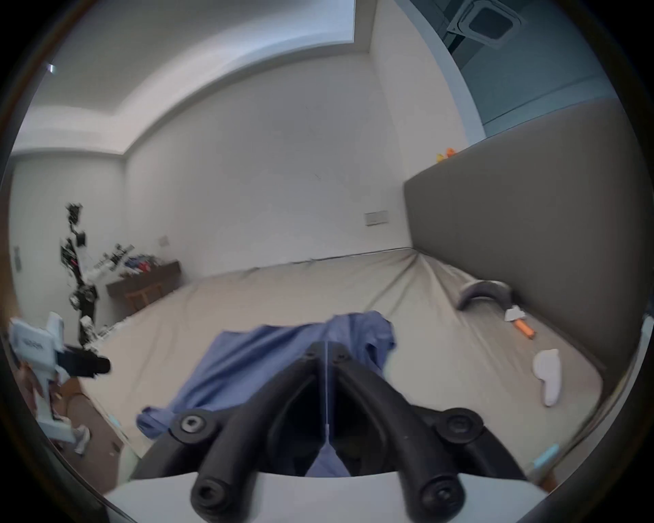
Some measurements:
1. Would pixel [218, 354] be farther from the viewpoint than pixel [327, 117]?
No.
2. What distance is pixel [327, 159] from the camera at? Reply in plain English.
Pixel [327, 159] lies at roughly 1.37 meters from the camera.
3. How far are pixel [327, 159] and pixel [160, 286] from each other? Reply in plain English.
distance from pixel [327, 159] to pixel [160, 286] is roughly 1.92 meters
